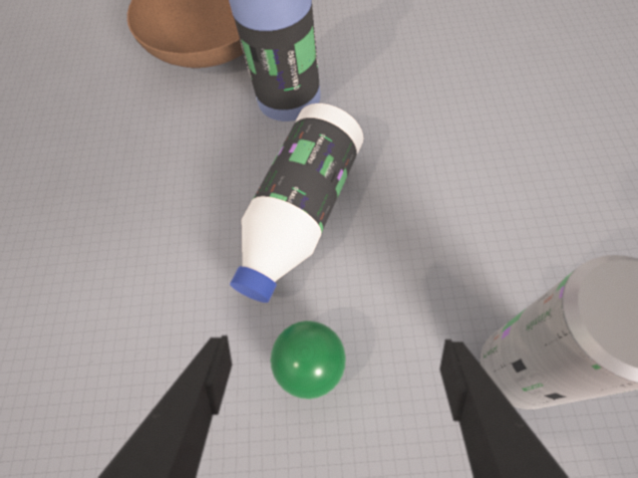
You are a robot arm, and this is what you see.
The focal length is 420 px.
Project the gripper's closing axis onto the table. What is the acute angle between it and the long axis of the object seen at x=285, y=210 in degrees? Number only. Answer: 69
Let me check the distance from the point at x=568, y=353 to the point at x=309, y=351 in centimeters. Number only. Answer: 13.6
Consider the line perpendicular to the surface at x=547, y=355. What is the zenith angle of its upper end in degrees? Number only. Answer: 90
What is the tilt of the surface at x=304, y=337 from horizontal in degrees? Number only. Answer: 23
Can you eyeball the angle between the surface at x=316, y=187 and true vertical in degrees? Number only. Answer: 51
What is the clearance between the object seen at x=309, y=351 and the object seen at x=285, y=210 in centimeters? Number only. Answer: 2.3
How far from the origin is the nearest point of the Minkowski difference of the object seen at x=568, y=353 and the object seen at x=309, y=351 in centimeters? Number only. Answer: 9.0
